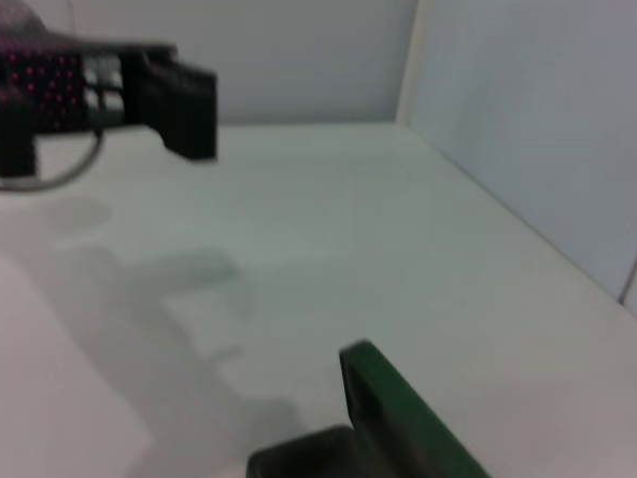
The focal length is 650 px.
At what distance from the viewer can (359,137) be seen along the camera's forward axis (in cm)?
72.9

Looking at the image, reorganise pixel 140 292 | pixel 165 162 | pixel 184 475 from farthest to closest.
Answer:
1. pixel 165 162
2. pixel 140 292
3. pixel 184 475

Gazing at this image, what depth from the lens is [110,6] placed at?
2.240 ft

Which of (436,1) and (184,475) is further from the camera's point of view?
(436,1)

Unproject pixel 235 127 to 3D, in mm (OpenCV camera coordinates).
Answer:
(-90, -120, 703)

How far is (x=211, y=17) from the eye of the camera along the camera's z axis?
0.71 metres

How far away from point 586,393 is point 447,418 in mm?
102

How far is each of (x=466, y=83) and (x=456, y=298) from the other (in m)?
0.27

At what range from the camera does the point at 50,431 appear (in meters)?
0.34

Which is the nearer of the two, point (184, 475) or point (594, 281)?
point (184, 475)

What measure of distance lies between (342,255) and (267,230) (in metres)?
0.07

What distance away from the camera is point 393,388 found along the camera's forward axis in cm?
30.1

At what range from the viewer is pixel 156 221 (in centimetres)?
52.1

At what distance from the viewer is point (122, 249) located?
0.48 m

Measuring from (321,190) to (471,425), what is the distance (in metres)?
0.29

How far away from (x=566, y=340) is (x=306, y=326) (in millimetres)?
185

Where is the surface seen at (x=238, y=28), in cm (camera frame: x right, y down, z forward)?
(-8.9, -23.4, 72.6)

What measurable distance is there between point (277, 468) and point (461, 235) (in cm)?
30.6

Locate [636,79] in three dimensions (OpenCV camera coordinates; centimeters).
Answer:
(22.8, -11.5, 47.1)

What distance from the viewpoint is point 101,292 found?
437 millimetres

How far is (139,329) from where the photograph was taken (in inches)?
16.17

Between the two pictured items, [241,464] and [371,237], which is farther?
[371,237]

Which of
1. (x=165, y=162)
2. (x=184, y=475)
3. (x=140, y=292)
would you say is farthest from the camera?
(x=165, y=162)
